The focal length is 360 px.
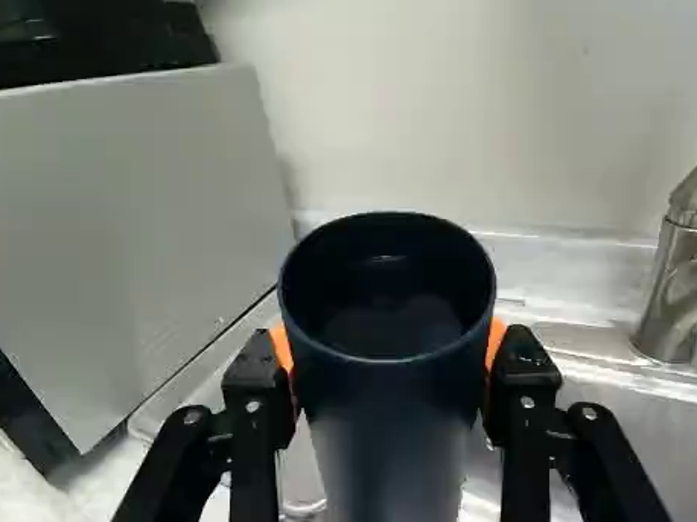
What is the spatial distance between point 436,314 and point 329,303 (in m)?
0.050

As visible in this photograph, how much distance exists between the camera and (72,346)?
33.2 centimetres

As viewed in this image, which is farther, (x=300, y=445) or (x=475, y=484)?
(x=475, y=484)

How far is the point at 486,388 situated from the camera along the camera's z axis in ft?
0.444

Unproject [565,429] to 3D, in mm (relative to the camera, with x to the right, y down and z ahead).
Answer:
(70, 55, 114)

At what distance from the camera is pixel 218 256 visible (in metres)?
0.455

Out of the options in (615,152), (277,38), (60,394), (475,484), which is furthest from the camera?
(277,38)

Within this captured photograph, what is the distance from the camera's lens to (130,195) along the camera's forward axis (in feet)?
1.162

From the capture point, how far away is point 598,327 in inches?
15.76

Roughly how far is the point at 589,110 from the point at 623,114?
34 millimetres

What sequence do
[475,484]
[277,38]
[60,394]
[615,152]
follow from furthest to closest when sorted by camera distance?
1. [277,38]
2. [475,484]
3. [615,152]
4. [60,394]

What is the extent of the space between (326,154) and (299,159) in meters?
0.053

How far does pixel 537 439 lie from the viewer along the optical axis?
0.107 meters

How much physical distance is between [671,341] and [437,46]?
1.326 ft

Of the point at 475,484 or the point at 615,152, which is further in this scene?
the point at 475,484

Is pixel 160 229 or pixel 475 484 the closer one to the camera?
pixel 160 229

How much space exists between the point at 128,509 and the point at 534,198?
1.559 ft

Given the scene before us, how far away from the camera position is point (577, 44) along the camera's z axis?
1.142 feet

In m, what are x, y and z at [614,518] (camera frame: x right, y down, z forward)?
(0.069, 0.067, 0.089)

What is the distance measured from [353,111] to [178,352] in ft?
1.221

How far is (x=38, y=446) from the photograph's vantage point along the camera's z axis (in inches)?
12.63

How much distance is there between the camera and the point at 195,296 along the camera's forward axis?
435mm

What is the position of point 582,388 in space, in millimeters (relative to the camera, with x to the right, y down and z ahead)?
(247, 136, 365)
